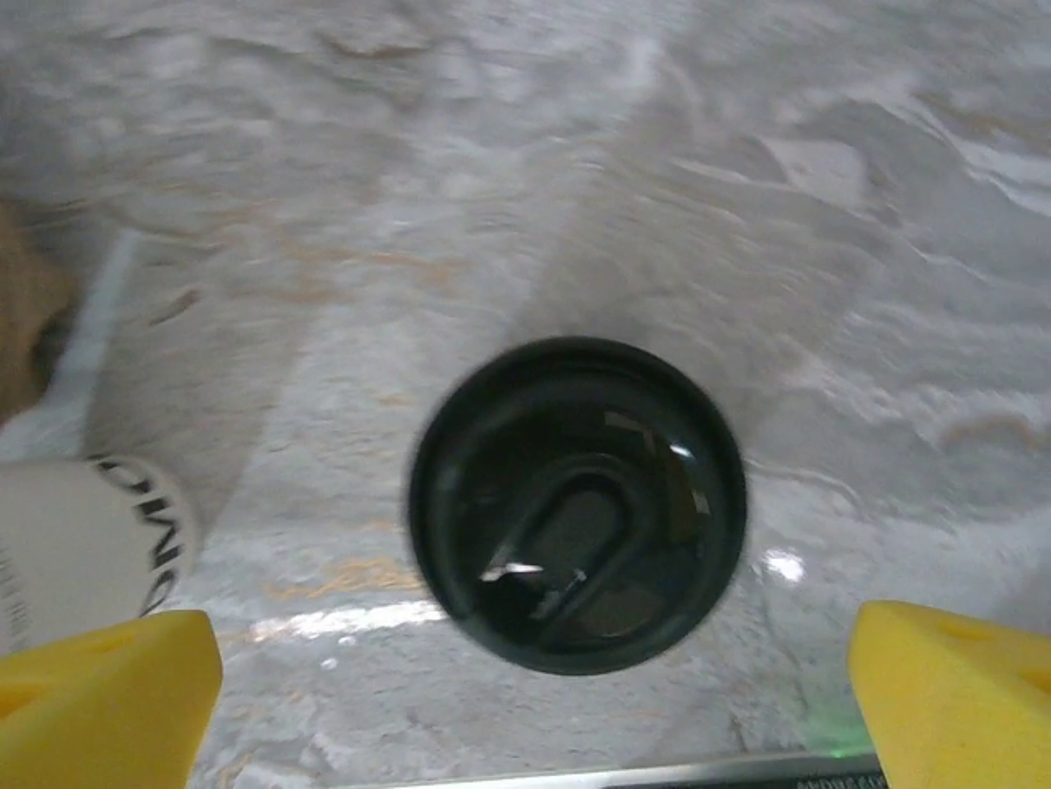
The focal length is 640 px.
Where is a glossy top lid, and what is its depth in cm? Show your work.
Position in the image: (578, 497)
Endpoints: (409, 505), (744, 505)
Size in the image = 744 - 409 = 335 px
Actual size: about 8.4 cm
Distance = focal length * actual size / size in the image = 640 * 8.4 / 335 = 16.0 cm
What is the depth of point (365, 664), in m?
0.246
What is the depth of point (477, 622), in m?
0.150
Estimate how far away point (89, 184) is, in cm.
24.3
